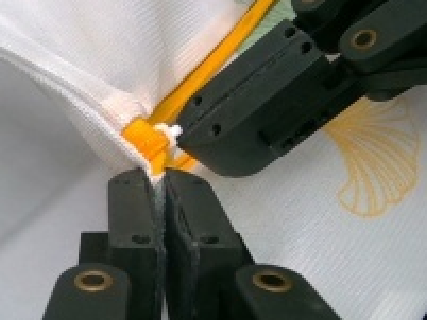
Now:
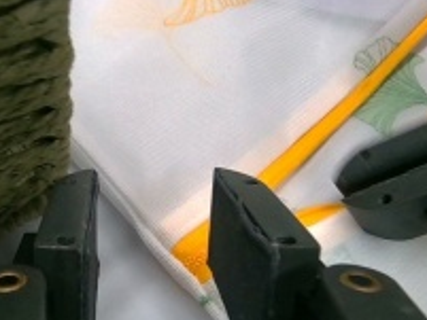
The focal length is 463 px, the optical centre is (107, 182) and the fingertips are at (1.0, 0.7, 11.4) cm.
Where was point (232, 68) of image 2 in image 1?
[123, 5]
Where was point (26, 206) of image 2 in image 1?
out of view
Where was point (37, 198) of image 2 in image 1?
out of view
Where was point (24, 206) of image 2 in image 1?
out of view
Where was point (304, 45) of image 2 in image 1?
out of view
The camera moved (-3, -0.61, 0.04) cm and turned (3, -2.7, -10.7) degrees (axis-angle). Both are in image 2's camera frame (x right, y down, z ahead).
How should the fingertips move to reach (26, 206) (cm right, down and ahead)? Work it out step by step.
In image 1: out of view, so can't triangulate
Estimated depth ~ 12.9 cm
Right of the camera = (x - centre x) * depth / focal length = (26 - 107) * 12.9 / 463 = -2.3 cm
Down from the camera = (y - centre y) * depth / focal length = (206 - 182) * 12.9 / 463 = 0.7 cm
Offset = (right, down, depth) - fingertips = (-2.3, 0.7, 12.9) - (1.0, 0.7, 11.4) = (-3.3, 0.0, 1.5) cm
Is that point where the fingertips would close? no
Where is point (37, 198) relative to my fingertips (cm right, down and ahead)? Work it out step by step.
In image 1: out of view, so can't triangulate
Estimated depth ~ 12.8 cm
Right of the camera = (x - centre x) * depth / focal length = (37 - 107) * 12.8 / 463 = -1.9 cm
Down from the camera = (y - centre y) * depth / focal length = (198 - 182) * 12.8 / 463 = 0.4 cm
Offset = (right, down, depth) - fingertips = (-1.9, 0.4, 12.8) - (1.0, 0.7, 11.4) = (-2.9, -0.3, 1.4) cm
Is that point where the fingertips would close? maybe
